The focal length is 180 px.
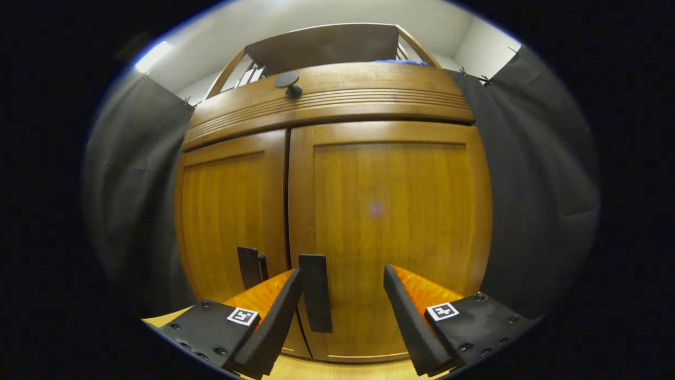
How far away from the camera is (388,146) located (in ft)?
0.645

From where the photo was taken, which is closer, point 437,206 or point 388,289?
point 388,289

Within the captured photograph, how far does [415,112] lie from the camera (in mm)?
196

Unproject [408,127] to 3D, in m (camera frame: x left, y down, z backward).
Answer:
(-0.089, -0.089, -0.196)

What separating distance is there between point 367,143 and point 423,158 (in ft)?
0.234

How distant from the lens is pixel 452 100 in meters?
0.192

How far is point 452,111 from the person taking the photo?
0.622ft

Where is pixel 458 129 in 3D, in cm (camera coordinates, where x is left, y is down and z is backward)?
(-16.5, -9.6, -18.7)

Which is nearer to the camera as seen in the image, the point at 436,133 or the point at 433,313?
the point at 433,313

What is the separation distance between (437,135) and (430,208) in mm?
107

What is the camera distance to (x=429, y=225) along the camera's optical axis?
179 mm

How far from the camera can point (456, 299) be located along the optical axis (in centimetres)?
6.7

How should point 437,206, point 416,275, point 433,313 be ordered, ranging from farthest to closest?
point 437,206 > point 416,275 > point 433,313

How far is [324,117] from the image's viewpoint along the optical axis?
0.211 metres

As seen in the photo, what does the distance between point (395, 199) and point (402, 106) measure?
0.142 metres

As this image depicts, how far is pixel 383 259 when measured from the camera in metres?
0.180

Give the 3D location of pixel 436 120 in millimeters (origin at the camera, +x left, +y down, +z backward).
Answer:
(-135, -109, -197)

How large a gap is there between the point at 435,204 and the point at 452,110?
15.9 centimetres

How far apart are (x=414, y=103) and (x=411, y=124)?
0.137ft

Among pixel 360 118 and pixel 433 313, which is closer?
pixel 433 313

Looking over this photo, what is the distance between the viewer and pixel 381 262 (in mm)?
179

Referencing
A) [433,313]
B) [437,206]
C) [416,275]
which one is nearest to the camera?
[433,313]

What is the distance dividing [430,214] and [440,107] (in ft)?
0.557
